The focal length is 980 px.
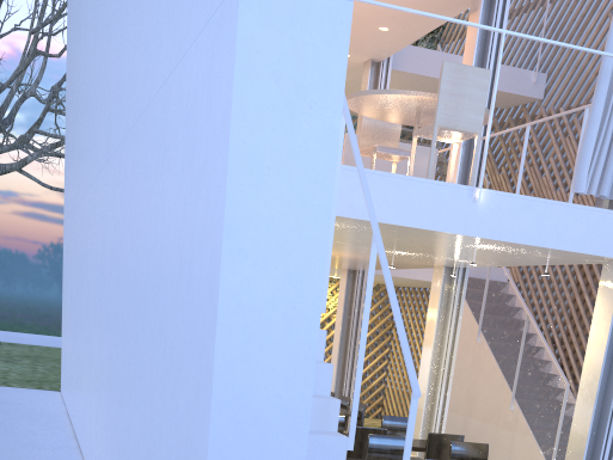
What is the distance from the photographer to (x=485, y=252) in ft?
15.5

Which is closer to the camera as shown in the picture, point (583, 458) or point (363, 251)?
point (583, 458)

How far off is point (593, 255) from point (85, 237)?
9.75 ft

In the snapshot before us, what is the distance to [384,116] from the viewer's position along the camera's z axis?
486 cm

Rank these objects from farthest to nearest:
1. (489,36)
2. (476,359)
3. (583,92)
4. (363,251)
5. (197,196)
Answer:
(583,92), (476,359), (489,36), (363,251), (197,196)

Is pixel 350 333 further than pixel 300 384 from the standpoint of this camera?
Yes

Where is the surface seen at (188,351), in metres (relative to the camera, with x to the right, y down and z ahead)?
(-0.25, 0.23, 2.17)

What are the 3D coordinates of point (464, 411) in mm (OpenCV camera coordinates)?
(1171, 1224, 7491)

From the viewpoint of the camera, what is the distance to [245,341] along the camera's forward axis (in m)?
1.89

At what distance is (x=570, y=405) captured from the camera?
23.3 ft

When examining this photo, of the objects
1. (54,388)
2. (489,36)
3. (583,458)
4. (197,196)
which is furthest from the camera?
(54,388)

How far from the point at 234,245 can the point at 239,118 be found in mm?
194

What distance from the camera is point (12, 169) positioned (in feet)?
48.6

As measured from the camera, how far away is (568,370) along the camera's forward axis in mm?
7334

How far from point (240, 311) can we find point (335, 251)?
4065 millimetres

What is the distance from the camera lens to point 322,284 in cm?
193

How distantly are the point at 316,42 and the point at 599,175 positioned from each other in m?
2.61

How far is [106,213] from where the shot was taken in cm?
452

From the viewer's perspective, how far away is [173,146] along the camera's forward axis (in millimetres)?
2589

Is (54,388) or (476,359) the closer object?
(476,359)

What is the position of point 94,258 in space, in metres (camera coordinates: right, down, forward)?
(-1.01, 0.13, 5.17)

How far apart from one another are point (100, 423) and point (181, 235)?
7.47ft

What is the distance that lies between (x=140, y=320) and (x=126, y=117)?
0.95m
